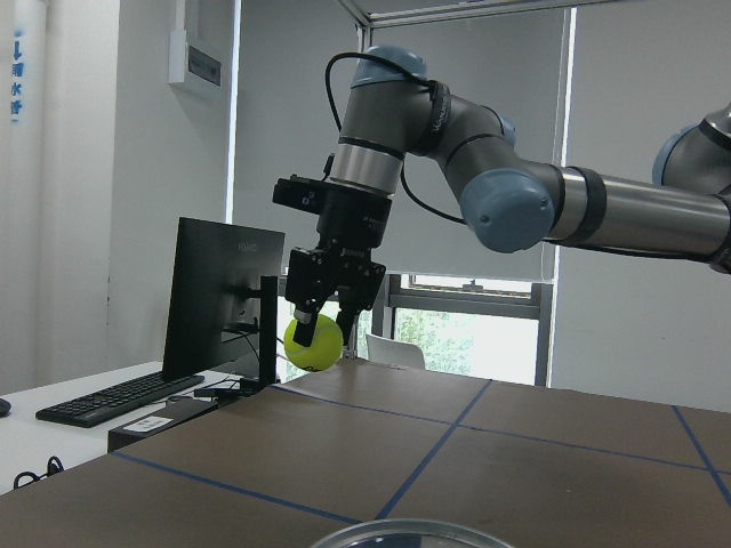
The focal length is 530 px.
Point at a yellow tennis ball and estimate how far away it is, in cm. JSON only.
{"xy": [313, 359], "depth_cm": 55.2}
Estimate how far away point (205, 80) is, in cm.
251.2
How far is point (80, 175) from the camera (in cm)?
214.0
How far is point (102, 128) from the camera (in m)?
2.102
